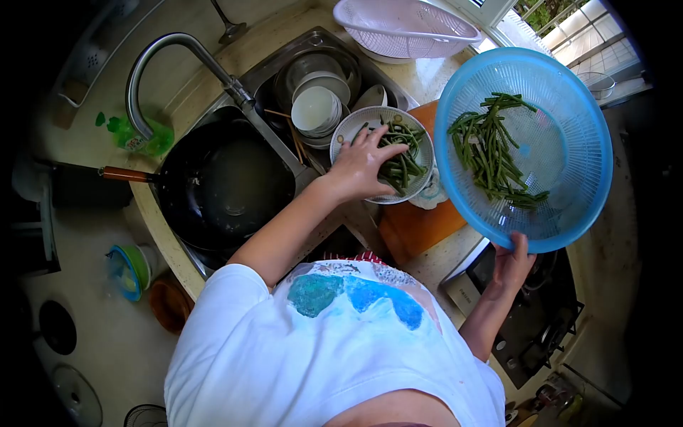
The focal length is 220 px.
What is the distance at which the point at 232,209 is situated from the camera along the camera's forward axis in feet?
1.814

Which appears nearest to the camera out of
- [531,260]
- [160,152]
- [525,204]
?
[531,260]

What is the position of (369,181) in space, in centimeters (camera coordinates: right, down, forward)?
(3.6, -5.7, 31.7)

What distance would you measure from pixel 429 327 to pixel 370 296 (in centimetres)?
8.6

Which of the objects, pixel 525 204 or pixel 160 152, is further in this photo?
pixel 160 152

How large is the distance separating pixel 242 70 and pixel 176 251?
0.528 meters

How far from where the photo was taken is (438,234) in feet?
1.429

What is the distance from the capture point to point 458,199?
0.312 m

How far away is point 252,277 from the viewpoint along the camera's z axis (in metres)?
0.262

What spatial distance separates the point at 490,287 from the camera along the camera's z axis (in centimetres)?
28.9

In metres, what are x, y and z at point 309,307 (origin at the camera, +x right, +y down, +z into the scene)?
(-0.038, 0.095, 0.225)

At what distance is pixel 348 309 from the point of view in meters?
0.228

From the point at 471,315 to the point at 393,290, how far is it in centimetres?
17.9

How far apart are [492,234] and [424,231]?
0.521 feet

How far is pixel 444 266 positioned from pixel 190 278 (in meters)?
0.647

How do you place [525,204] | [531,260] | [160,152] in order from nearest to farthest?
1. [531,260]
2. [525,204]
3. [160,152]

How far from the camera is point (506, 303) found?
25.2cm

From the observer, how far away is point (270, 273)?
0.968 ft

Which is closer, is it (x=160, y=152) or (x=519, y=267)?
(x=519, y=267)

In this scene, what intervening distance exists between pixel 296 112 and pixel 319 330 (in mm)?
473

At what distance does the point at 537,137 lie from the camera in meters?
0.251

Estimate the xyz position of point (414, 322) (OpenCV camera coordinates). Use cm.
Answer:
(8.3, 12.0, 23.0)
